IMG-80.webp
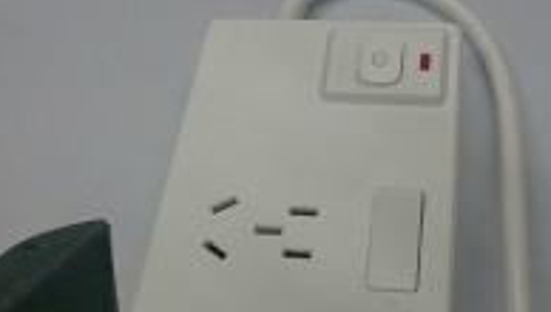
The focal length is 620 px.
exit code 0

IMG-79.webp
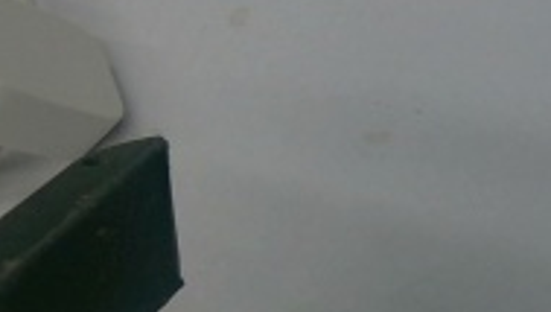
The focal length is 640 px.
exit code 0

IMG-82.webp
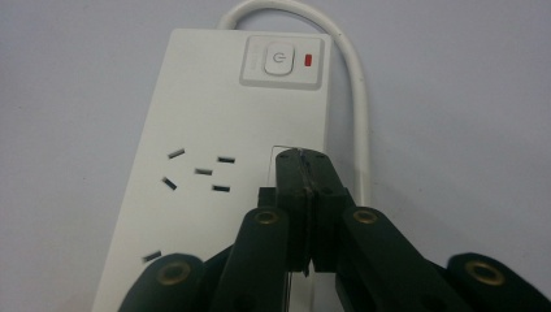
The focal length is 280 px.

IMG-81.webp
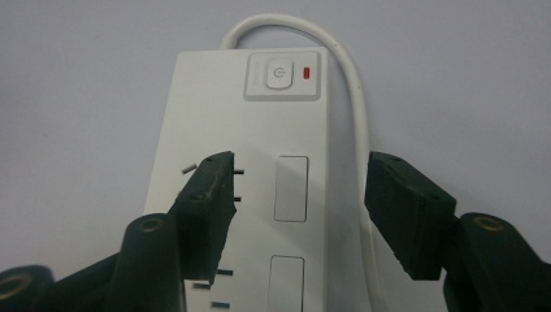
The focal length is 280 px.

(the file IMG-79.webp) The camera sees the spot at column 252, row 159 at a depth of 157 mm.
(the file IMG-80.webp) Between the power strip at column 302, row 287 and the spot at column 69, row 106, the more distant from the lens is the spot at column 69, row 106.
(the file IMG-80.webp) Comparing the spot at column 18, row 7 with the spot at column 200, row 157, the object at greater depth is the spot at column 18, row 7.
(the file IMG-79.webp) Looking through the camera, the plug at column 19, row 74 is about 150 mm away.
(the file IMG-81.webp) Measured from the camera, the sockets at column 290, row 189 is 126 mm away.
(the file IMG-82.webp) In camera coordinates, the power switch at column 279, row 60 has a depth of 134 mm.
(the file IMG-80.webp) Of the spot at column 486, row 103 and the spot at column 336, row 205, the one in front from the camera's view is the spot at column 336, row 205.
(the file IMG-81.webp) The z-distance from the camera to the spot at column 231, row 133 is 140 mm.
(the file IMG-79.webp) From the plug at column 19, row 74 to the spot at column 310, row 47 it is 67 mm.
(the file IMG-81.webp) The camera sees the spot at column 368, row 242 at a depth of 118 mm.
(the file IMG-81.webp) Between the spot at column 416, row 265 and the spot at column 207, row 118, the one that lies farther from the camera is the spot at column 207, row 118.
